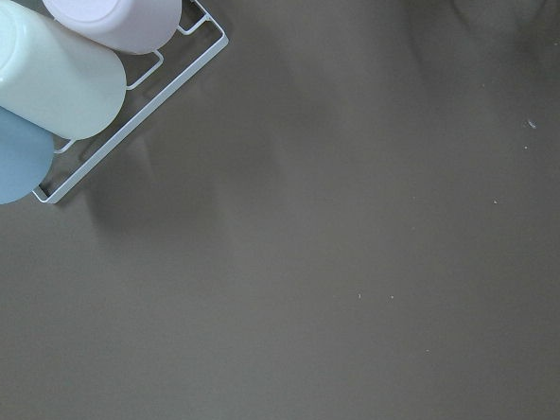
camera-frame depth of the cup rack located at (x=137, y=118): 41 centimeters
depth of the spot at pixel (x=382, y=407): 37 centimeters
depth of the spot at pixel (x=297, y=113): 39 centimeters
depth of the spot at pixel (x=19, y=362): 42 centimeters
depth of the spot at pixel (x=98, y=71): 31 centimeters
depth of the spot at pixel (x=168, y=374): 40 centimeters
